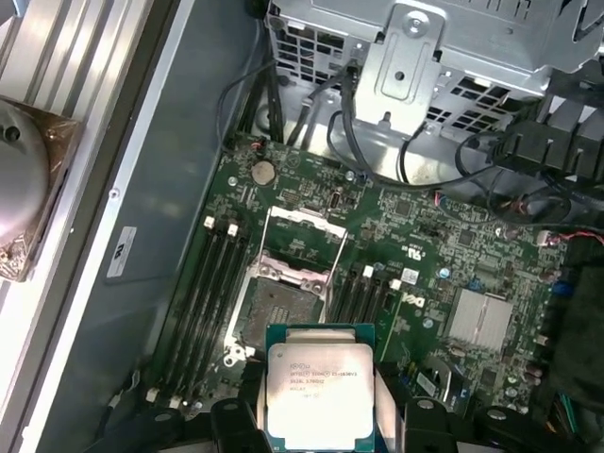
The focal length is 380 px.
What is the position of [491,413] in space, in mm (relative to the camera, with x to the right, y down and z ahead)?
(54, 52, 105)

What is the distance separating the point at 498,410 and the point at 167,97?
0.191 meters

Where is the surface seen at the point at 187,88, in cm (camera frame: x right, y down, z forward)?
(-6.6, -8.3, 21.8)

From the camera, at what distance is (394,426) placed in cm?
11.8

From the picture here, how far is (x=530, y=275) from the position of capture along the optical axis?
12.35 inches

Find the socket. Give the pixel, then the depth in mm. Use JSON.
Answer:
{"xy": [284, 306], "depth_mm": 313}

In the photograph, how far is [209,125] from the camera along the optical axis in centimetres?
28.3

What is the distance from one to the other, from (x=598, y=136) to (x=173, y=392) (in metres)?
0.364

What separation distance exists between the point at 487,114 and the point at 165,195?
0.248m

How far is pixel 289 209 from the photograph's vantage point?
32.2 centimetres

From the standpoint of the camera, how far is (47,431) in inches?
7.19

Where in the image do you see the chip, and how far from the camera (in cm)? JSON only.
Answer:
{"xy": [320, 391], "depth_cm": 15.1}

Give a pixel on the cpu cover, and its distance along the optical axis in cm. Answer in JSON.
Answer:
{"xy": [302, 217], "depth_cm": 32.0}

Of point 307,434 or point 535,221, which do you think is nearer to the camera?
point 307,434

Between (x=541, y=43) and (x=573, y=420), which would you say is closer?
(x=541, y=43)

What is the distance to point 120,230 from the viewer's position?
201 mm

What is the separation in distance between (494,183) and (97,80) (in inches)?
14.84

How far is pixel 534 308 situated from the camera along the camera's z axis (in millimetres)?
312

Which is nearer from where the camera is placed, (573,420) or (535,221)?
(573,420)

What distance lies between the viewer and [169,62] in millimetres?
177
